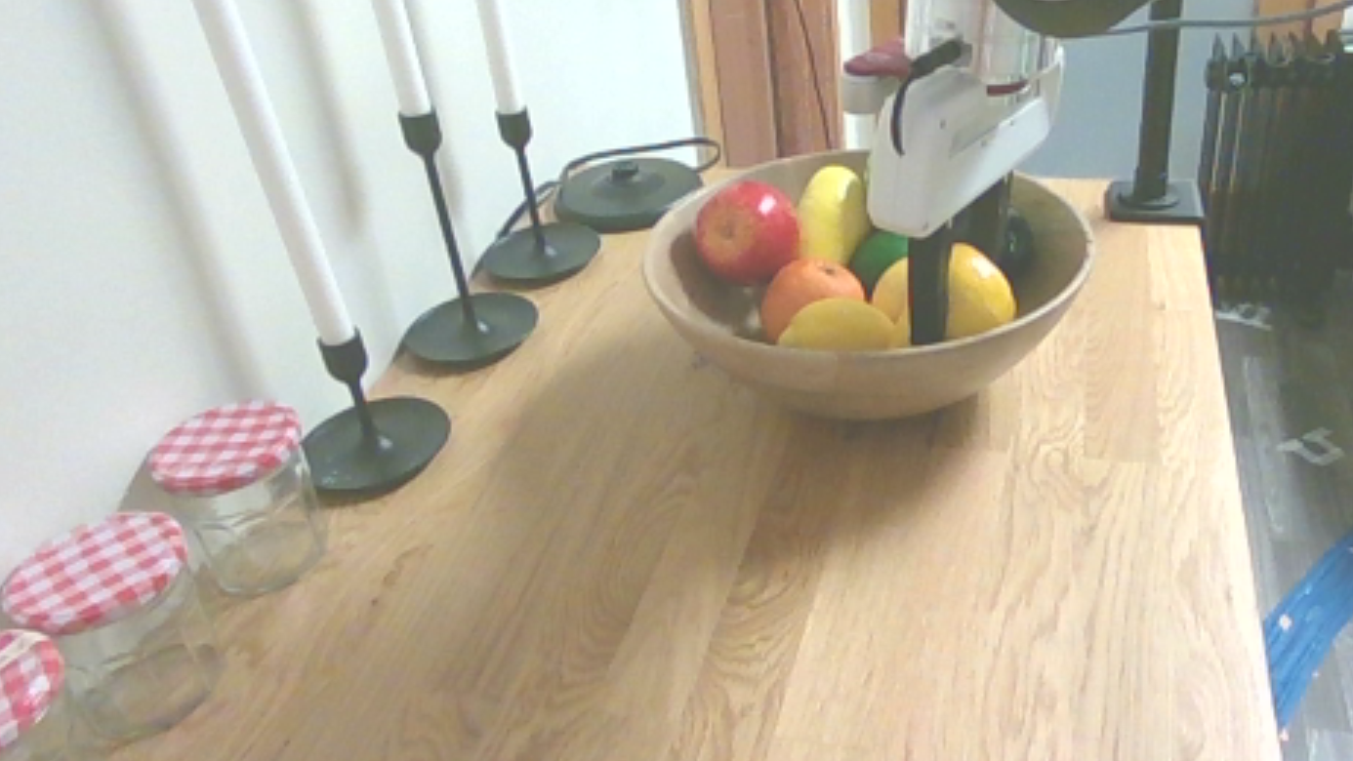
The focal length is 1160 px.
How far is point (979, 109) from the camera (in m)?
0.646
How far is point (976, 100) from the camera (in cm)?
63.7
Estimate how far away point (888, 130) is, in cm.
60.9
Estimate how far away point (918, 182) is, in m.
0.607
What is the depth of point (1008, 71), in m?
0.632
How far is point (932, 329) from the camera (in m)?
0.710
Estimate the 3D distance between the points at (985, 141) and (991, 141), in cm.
1.0
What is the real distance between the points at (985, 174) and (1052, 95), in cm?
10.3
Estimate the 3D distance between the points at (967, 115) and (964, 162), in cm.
2.8
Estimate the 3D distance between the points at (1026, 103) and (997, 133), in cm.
4.6
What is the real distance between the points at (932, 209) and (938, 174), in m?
0.019
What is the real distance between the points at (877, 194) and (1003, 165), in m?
0.116
